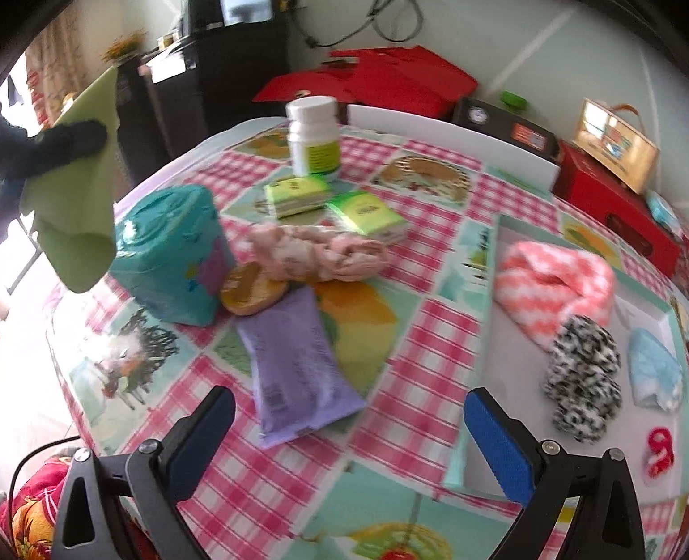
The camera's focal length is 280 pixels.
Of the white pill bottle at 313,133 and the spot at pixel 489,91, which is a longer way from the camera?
The spot at pixel 489,91
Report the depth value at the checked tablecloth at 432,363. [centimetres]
Approx. 16.5 cm
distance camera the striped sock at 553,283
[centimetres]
Approx. 17.4 cm
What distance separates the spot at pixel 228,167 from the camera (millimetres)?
Approx. 361 mm
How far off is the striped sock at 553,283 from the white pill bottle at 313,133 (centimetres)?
Approx. 26.7 cm
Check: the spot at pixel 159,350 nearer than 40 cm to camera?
Yes
